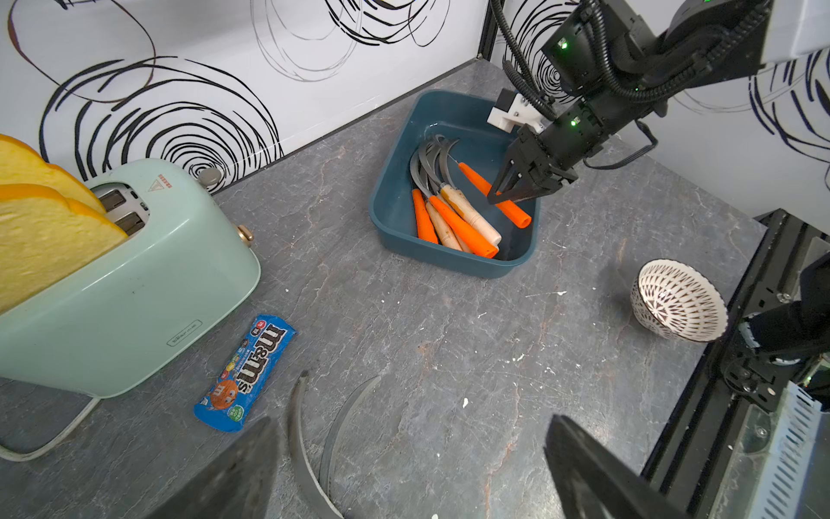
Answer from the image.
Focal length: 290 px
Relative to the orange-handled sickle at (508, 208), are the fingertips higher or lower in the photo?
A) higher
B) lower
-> B)
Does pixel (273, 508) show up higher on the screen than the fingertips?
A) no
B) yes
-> A)
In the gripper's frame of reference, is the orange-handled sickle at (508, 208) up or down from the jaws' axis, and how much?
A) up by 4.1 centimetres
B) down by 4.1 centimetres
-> B)
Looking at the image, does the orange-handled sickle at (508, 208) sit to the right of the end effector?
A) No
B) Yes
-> B)
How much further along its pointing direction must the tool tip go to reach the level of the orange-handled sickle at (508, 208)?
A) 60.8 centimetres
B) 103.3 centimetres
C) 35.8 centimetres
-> C)
